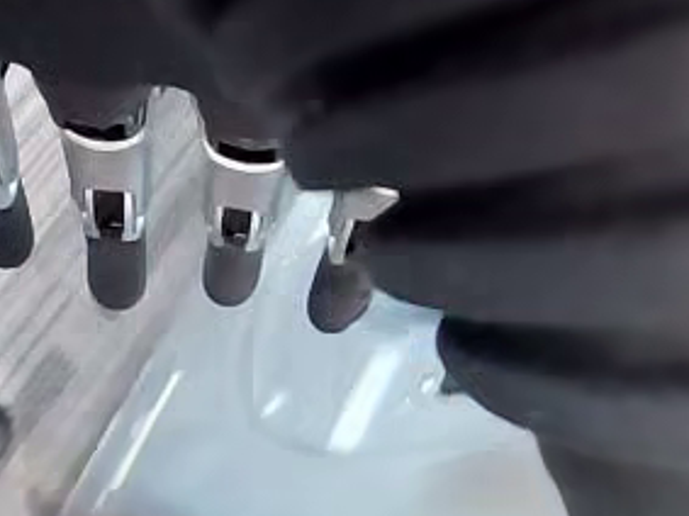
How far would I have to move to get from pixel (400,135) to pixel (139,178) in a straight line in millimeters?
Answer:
115mm
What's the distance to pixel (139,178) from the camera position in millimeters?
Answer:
165mm
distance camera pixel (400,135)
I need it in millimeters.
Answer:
62mm
